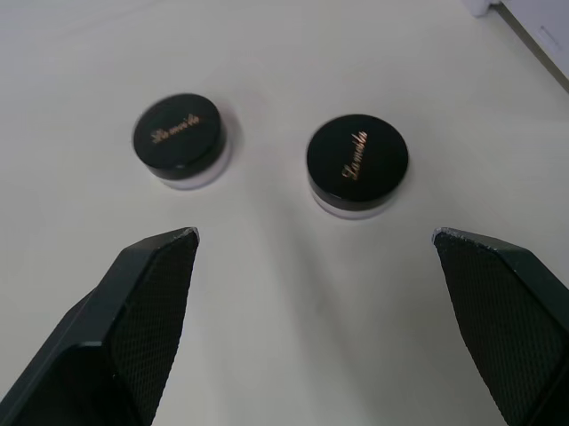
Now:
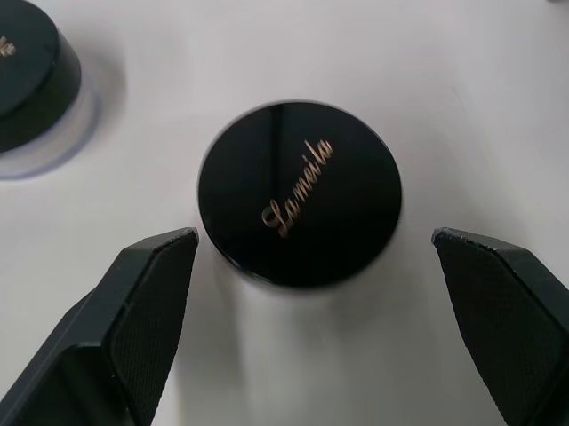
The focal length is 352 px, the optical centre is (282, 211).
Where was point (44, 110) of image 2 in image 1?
[218, 149]
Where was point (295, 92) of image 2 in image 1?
[339, 113]
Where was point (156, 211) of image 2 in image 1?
[280, 192]
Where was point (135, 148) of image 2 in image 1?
[257, 162]
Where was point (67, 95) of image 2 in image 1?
[225, 139]
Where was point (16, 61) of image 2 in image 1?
[201, 127]
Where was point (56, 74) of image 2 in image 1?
[220, 130]
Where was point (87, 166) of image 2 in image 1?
[233, 177]
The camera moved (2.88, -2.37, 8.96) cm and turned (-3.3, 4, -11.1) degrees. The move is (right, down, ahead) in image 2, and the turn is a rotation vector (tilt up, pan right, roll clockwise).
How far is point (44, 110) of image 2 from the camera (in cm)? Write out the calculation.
Match in image 1: (218, 149)
Lens distortion: small
Corrected for the turn = (218, 149) rotated by (3.3, -4, 11.1) degrees = (207, 113)
Disparity in x = 207 − 44 = 163 px
Pixels from centre = 207 − 282 = -75 px
Depth = (focal length × move right − pixels from centre × move ahead) / disparity = (352 × 2.88 − (-75) × 8.96) / 163 = (1013.76 − (-672)) / 163 = 1685.76 / 163 = 10.3 cm
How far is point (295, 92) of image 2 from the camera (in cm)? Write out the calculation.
Match in image 1: (339, 113)
Lens distortion: small
Corrected for the turn = (339, 113) rotated by (3.3, -4, 11.1) degrees = (335, 103)
Disparity in x = 335 − 295 = 40 px
Pixels from centre = 335 − 282 = 53 px
Depth = (focal length × move right − pixels from centre × move ahead) / disparity = (352 × 2.88 − 53 × 8.96) / 40 = (1013.76 − 474.88) / 40 = 538.88 / 40 = 13.5 cm
